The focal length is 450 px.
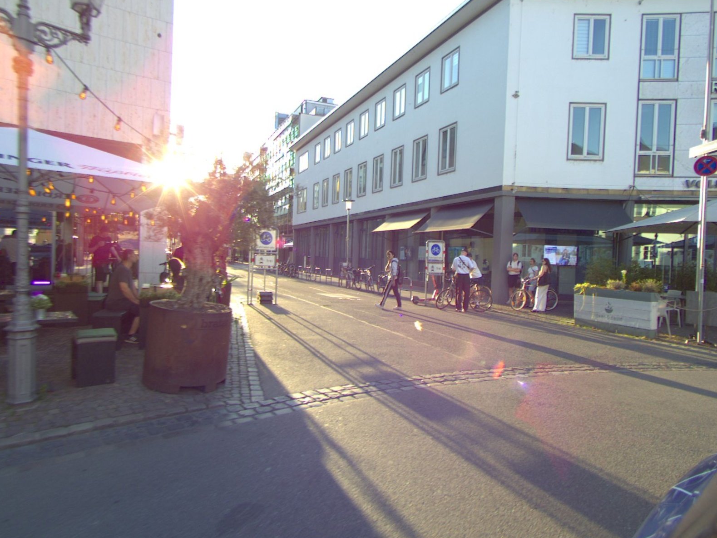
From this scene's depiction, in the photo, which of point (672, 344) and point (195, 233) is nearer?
point (195, 233)

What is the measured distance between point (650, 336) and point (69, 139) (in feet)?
38.2

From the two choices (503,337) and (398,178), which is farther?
(398,178)

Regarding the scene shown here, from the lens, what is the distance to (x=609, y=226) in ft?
52.2

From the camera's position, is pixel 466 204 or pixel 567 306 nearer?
pixel 567 306

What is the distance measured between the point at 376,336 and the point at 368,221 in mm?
20235

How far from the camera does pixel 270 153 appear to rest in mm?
5378

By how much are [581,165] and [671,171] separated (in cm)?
305

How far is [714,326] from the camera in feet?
38.7

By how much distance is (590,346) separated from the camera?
8.49m

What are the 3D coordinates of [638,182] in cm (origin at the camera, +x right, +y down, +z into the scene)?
(997, -297, 1689)

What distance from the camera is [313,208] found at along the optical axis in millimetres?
36685

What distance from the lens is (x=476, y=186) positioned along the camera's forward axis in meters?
18.1

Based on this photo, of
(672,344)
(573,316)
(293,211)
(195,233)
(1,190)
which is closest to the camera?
(195,233)

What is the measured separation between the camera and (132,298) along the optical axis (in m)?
6.86

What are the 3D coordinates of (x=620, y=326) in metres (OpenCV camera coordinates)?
(6.12, 1.29, 11.10)

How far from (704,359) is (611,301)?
11.1 feet

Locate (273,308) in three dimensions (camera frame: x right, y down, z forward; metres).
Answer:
(-2.28, 1.01, 11.83)

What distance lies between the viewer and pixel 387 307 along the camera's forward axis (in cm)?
1321

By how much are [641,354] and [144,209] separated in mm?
8170

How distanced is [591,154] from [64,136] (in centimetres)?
1680

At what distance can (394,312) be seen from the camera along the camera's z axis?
12052 millimetres

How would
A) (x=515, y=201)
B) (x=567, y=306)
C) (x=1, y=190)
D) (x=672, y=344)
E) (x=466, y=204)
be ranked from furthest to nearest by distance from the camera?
(x=466, y=204) → (x=515, y=201) → (x=567, y=306) → (x=672, y=344) → (x=1, y=190)
